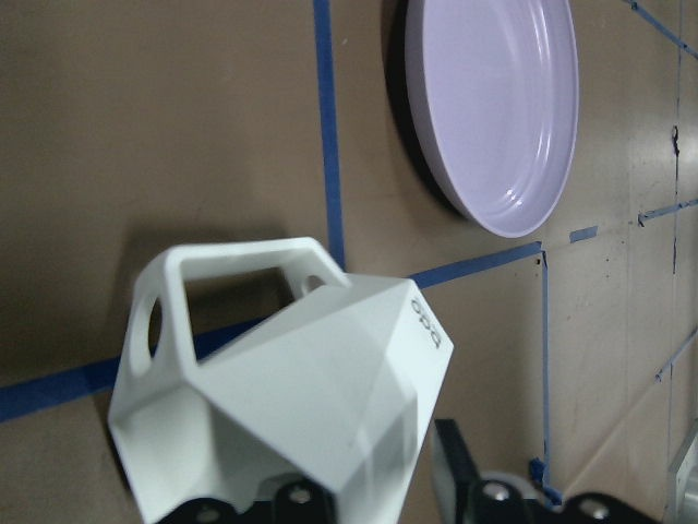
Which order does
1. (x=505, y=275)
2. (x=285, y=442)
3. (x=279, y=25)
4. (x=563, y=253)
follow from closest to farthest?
(x=285, y=442), (x=279, y=25), (x=505, y=275), (x=563, y=253)

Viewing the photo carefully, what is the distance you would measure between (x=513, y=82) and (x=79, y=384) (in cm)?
31.8

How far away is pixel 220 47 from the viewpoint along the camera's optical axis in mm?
189

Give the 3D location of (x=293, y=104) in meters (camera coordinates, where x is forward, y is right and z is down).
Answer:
(0.215, -0.026, -0.067)

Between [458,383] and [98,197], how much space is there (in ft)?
0.797

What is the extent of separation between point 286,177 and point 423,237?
10.4cm

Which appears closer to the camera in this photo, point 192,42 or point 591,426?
point 192,42

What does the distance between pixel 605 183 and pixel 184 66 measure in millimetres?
465

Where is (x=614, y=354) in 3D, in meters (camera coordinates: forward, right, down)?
(0.569, 0.295, 0.105)

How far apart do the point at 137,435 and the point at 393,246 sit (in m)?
0.156

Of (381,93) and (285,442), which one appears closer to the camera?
(285,442)

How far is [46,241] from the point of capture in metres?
0.150

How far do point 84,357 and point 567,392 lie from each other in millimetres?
426

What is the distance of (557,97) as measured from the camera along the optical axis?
377 millimetres

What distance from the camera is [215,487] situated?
138mm

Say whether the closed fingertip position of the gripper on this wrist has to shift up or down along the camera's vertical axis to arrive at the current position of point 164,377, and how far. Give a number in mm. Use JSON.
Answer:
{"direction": "up", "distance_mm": 28}

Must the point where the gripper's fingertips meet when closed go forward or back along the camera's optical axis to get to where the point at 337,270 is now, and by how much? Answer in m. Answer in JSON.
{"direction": "forward", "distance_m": 0.042}

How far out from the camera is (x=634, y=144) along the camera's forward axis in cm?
58.3

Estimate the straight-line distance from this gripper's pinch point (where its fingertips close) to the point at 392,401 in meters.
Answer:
0.013

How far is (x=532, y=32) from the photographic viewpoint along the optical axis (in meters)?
0.359

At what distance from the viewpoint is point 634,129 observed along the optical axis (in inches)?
22.83

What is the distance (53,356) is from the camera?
152 millimetres

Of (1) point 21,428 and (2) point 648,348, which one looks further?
(2) point 648,348

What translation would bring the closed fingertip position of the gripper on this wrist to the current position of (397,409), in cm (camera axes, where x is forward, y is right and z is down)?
(0.4, 0.2, -1.0)

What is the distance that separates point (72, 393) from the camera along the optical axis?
15.7 centimetres

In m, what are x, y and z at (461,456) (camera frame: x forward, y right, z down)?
(0.132, 0.028, 0.051)

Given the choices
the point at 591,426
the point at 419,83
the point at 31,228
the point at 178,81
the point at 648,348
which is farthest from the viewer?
the point at 648,348
